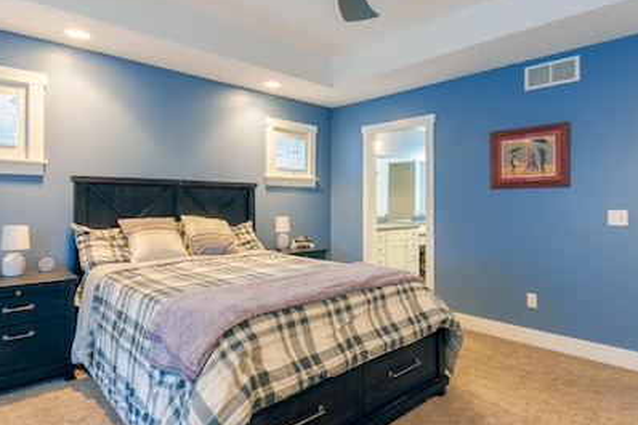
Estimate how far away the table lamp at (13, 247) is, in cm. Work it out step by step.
Opposite edges: (15, 224), (15, 277)
Real size ≈ 37.2 cm
Apparent size = 277 - 224 = 53 px
Focal length ≈ 410 px
Distance from the camera = focal length * real size / apparent size = 410 * 37.2 / 53 = 287.8 cm
